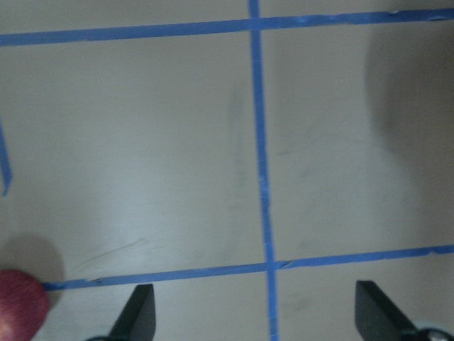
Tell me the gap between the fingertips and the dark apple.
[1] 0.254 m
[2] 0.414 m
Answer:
[1]
